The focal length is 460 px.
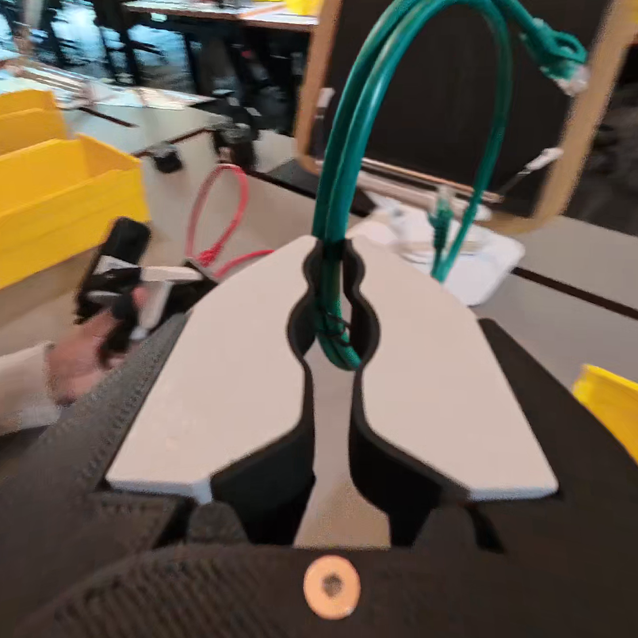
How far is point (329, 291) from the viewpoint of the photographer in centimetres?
14.1

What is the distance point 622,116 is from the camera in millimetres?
2716

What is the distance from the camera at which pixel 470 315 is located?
0.098m

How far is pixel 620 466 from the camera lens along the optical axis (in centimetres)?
7.0

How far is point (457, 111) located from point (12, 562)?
0.486m

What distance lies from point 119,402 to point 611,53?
46.6cm

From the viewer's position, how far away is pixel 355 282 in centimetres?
11.1

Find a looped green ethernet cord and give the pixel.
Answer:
(379, 83)

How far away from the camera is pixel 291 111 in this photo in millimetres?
2750

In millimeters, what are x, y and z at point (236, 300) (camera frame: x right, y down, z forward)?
(-18, -5, 101)

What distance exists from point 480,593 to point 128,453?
5.0cm

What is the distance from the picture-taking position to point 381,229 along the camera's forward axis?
2.238 ft

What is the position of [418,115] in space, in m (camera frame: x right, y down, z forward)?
(0.107, -0.221, 0.469)

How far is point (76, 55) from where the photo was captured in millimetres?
4059

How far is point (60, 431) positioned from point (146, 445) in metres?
0.014
